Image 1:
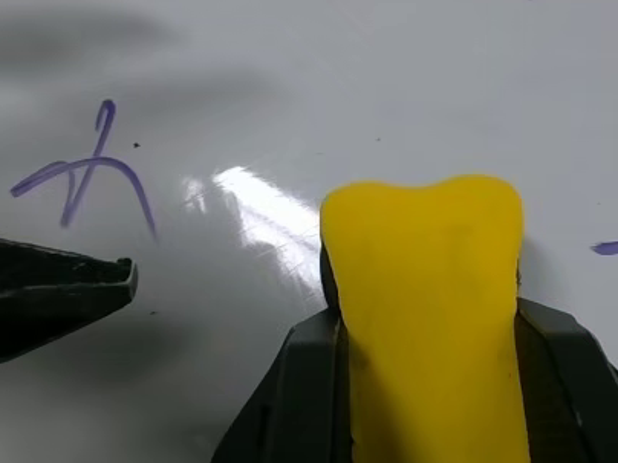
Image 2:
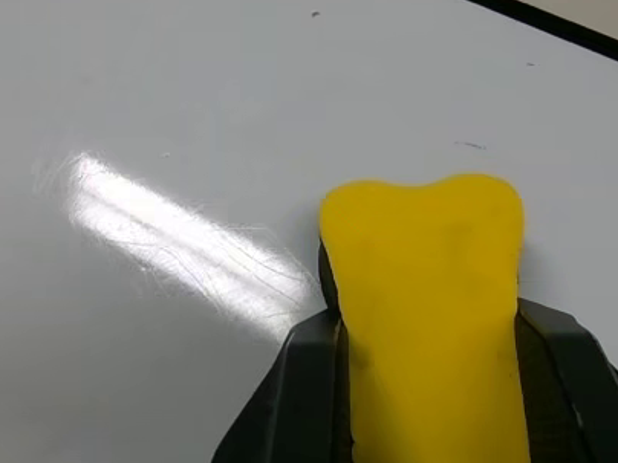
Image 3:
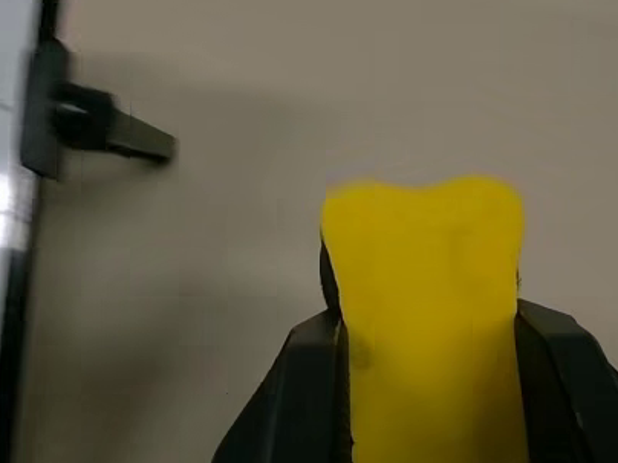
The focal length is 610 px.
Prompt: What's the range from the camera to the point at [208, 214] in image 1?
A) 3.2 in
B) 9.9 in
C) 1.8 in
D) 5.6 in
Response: D

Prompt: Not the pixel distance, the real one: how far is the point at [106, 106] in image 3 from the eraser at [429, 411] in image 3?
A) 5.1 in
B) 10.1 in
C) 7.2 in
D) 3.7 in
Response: A

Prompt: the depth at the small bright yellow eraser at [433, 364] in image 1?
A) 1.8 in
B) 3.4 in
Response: B

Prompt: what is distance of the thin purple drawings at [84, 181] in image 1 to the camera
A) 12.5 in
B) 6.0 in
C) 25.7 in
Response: B

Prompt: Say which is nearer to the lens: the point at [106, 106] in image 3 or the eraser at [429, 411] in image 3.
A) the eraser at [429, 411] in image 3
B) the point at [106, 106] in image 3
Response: A

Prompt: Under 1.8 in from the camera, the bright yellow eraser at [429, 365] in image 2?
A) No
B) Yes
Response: A

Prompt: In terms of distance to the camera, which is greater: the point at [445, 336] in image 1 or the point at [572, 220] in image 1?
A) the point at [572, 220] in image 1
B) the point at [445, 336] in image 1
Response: A

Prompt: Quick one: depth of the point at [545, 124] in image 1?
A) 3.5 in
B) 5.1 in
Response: B

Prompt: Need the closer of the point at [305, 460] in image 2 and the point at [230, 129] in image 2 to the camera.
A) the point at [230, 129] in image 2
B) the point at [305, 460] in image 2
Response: B

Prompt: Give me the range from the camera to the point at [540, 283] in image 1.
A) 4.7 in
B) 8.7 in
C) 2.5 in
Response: A

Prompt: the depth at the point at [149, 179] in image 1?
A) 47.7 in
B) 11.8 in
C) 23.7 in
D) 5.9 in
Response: D

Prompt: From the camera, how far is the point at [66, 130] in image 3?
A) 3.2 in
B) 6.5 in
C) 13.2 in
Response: B

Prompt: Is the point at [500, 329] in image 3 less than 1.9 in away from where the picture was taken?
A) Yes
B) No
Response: B

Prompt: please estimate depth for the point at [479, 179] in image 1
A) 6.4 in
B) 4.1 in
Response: B

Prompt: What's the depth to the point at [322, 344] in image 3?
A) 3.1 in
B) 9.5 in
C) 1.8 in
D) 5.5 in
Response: A

